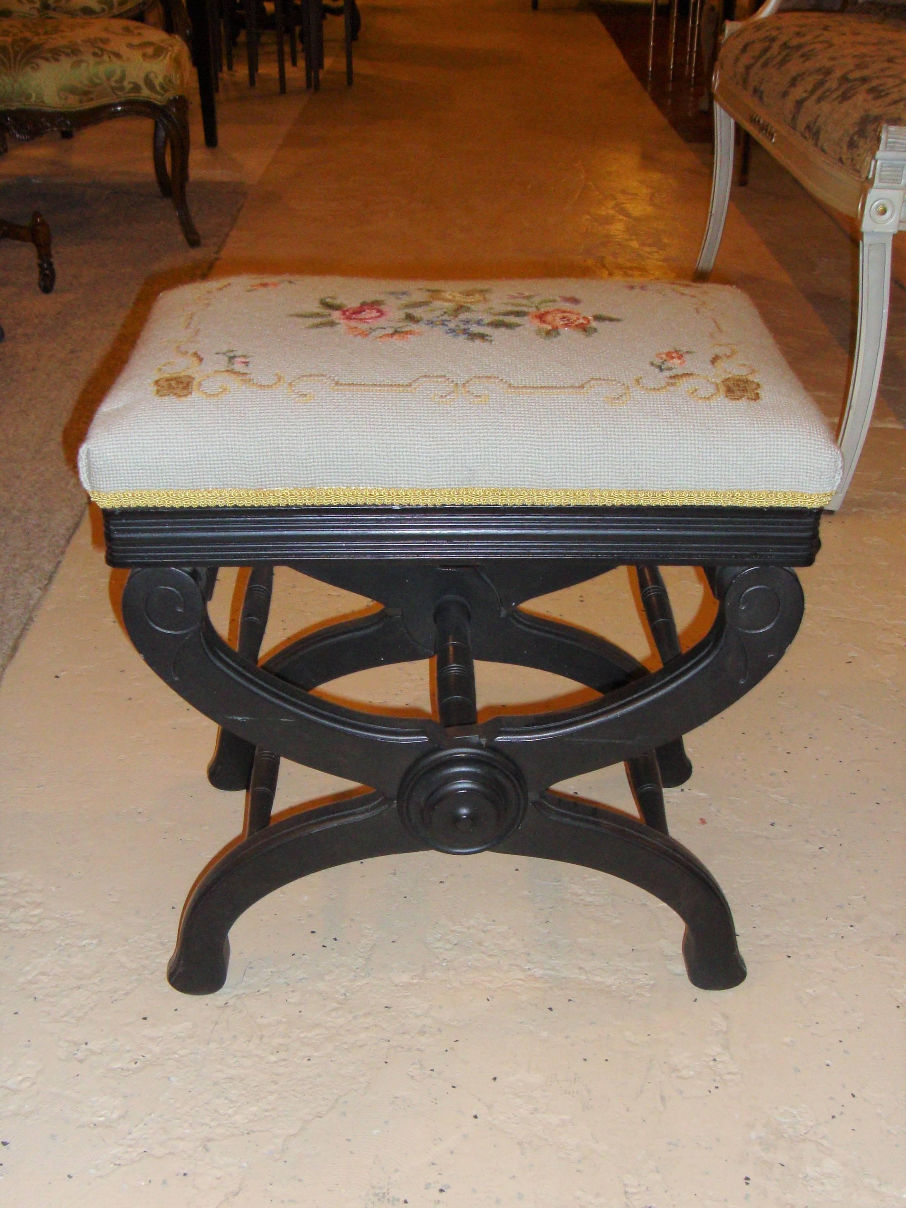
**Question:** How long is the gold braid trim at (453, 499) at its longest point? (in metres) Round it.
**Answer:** 0.5 m

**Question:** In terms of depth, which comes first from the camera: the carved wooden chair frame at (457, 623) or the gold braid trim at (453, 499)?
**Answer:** The gold braid trim

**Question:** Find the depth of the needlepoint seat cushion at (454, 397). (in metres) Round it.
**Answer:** 1.1 m

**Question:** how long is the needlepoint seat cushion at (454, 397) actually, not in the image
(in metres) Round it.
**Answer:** 0.5 m

